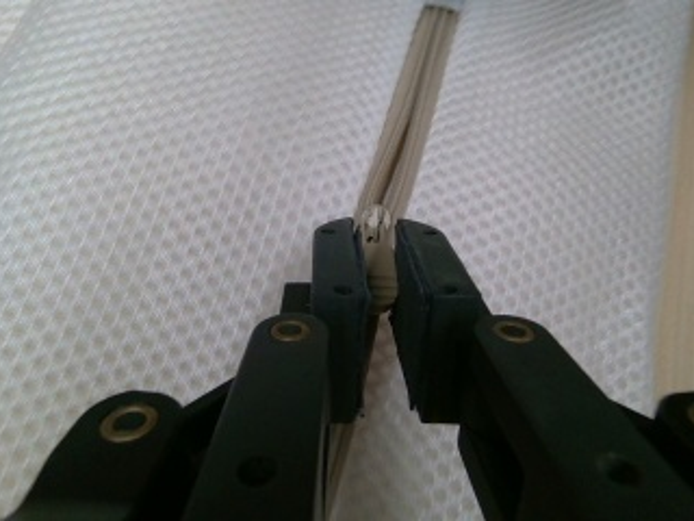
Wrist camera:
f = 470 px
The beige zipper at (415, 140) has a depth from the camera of 14 cm.
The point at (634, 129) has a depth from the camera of 15 cm.
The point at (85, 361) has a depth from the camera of 11 cm.
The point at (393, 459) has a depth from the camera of 11 cm.
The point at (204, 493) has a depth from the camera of 5 cm.
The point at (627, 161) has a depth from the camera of 15 cm.
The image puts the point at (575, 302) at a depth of 13 cm.
